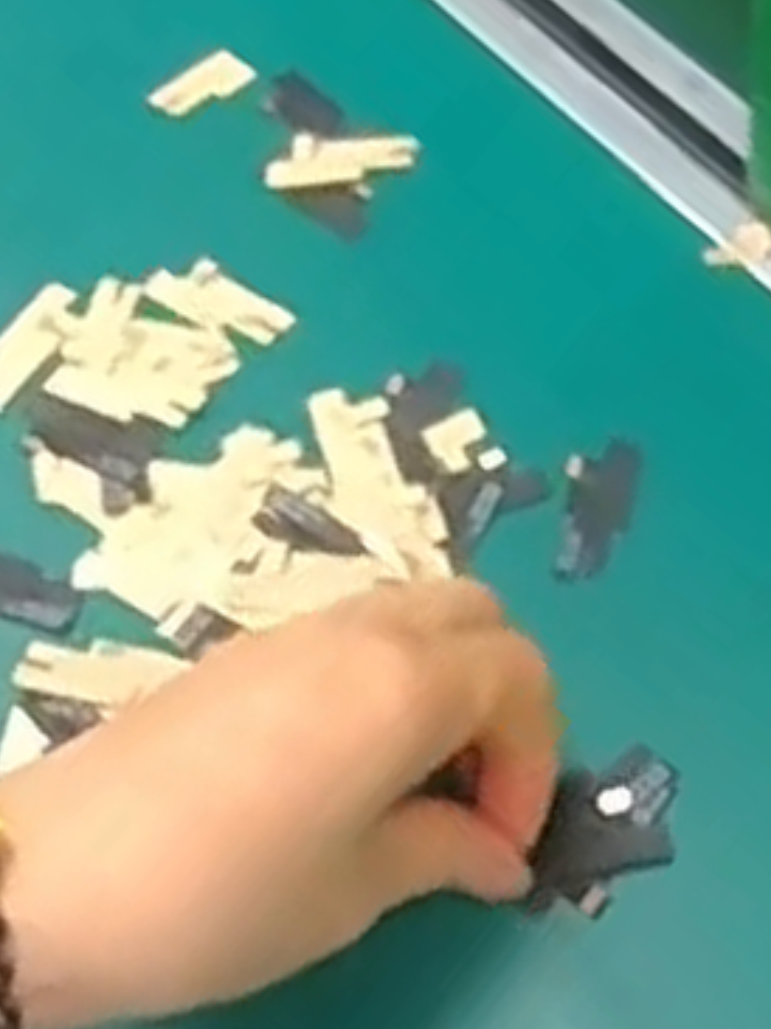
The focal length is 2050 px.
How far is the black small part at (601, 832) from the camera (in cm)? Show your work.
Endpoints: (662, 759), (528, 910)
Physical size ≈ 4.2 cm
Size in pixels = sqrt((662 - 528)^2 + (910 - 759)^2) = 202 px
Depth = focal length * physical size / size in pixels = 2050 * 4.2 / 202 = 42.6 cm
